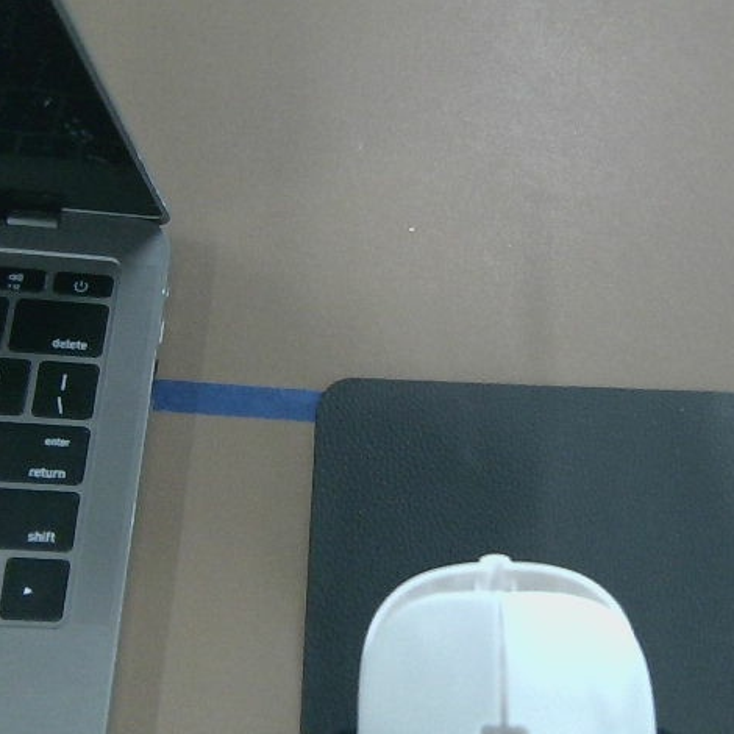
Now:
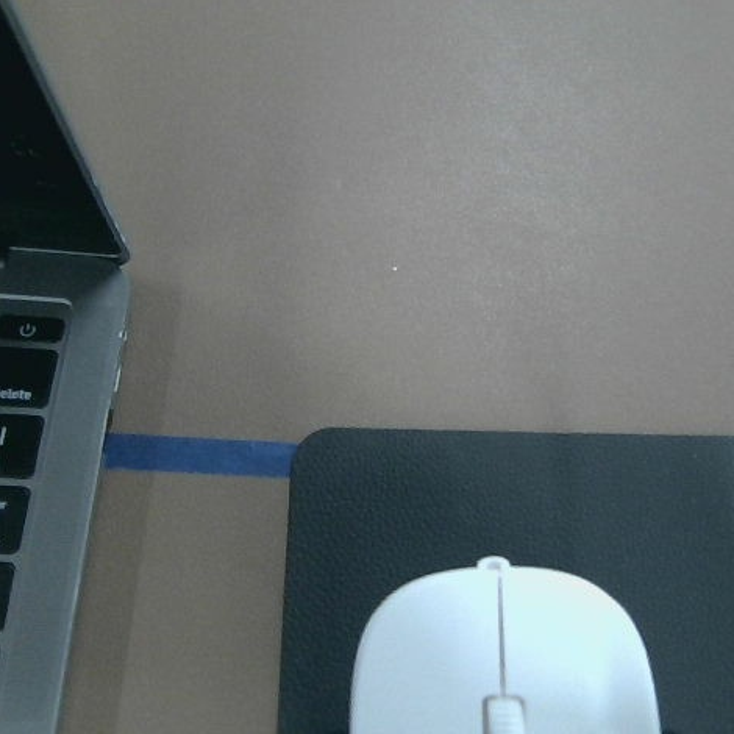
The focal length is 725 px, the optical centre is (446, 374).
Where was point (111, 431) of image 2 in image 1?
[158, 378]
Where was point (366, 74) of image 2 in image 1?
[387, 34]
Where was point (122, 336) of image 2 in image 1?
[165, 292]
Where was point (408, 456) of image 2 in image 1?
[420, 405]
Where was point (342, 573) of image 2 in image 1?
[361, 507]
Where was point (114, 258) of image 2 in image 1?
[155, 219]
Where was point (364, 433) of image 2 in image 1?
[381, 383]
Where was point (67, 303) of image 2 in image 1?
[115, 262]
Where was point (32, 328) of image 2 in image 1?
[84, 284]
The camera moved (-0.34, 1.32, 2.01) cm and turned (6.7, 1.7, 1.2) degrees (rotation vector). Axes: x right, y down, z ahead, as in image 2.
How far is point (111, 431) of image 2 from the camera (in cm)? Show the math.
Same point in image 1: (158, 378)
Lens distortion: small
Corrected for the turn = (158, 378) rotated by (-6.7, -1.7, -1.2) degrees = (131, 470)
Parallax in y = 470 - 431 = 39 px
Pixels from centre = 470 - 374 = 96 px
Depth = (focal length * move down - pixels from centre * move ahead) / parallax = (725 * 1.32 - 96 * 2.01) / 39 = (957 - 192.96) / 39 = 764.04 / 39 = 19.6 cm
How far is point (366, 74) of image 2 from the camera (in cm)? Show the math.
Same point in image 1: (387, 34)
Lens distortion: small
Corrected for the turn = (387, 34) rotated by (-6.7, -1.7, -1.2) degrees = (363, 133)
Parallax in y = 133 - 74 = 59 px
Pixels from centre = 133 - 374 = -241 px
Depth = (focal length * move down - pixels from centre * move ahead) / parallax = (725 * 1.32 - (-241) * 2.01) / 59 = (957 - (-484.41)) / 59 = 1441.41 / 59 = 24.4 cm
